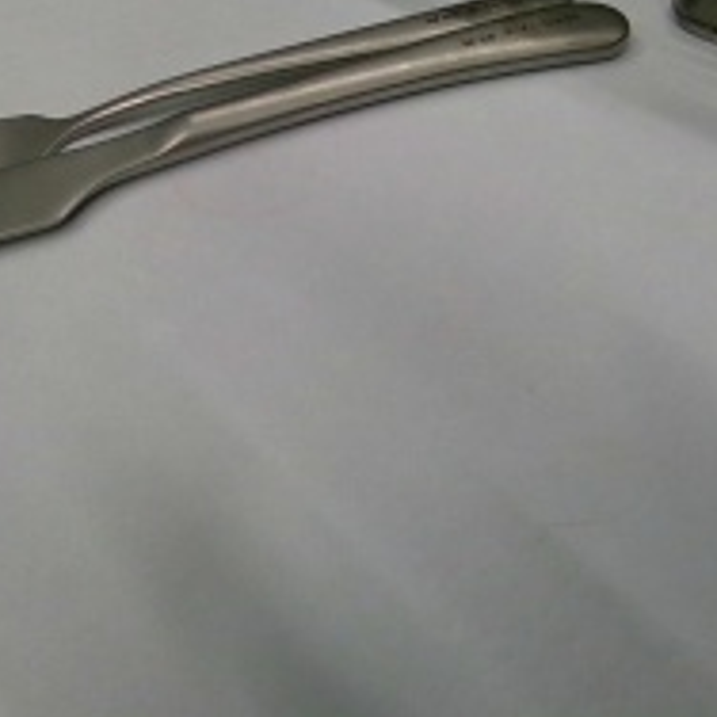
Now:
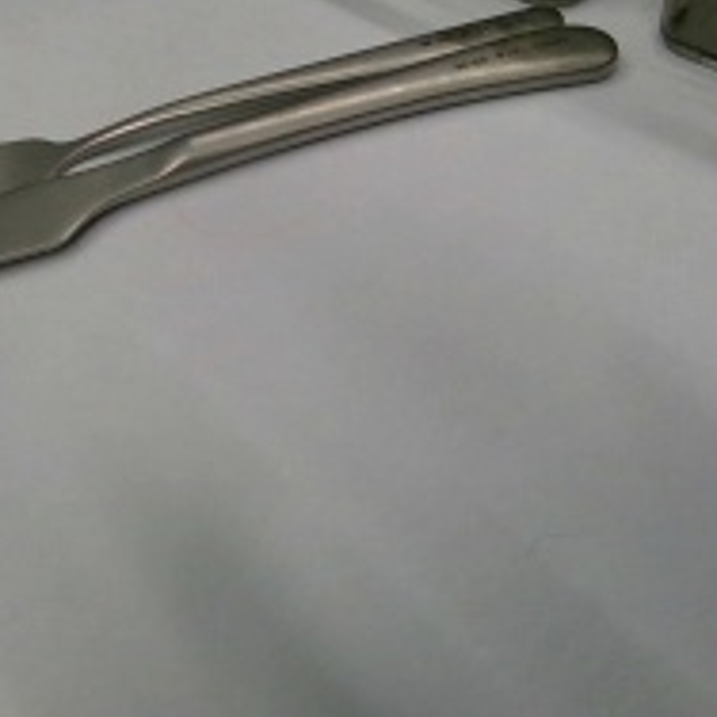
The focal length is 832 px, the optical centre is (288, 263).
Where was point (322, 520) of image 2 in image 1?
[324, 507]
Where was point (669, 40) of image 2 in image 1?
[681, 17]
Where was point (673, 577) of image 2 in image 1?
[684, 568]
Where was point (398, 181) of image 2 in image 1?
[403, 160]
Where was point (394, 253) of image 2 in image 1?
[399, 234]
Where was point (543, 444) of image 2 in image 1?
[551, 430]
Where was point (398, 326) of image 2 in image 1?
[403, 308]
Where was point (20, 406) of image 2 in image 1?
[15, 388]
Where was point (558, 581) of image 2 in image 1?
[566, 571]
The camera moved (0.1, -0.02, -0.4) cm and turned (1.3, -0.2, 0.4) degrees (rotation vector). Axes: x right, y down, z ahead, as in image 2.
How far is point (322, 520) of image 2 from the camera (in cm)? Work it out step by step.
Match in image 1: (324, 507)
Lens distortion: small
With the camera's turn undone = (324, 507) rotated by (-1.3, 0.2, -0.4) degrees = (329, 527)
Shift in x = 329 - 322 = 7 px, too small to triangulate
Depth ~ 13.5 cm
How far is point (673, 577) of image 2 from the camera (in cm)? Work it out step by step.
Match in image 1: (684, 568)
Lens distortion: small
With the camera's turn undone = (684, 568) rotated by (-1.3, 0.2, -0.4) degrees = (693, 587)
Shift in x = 693 - 673 = 20 px
Pixels from centre = 693 - 288 = 405 px
Depth = (focal length * move right - pixels from centre * move ahead) / shift = (832 * 0.1 - 405 * (-0.4)) / 20 = (83.2 - (-162)) / 20 = 245.2 / 20 = 12.3 cm
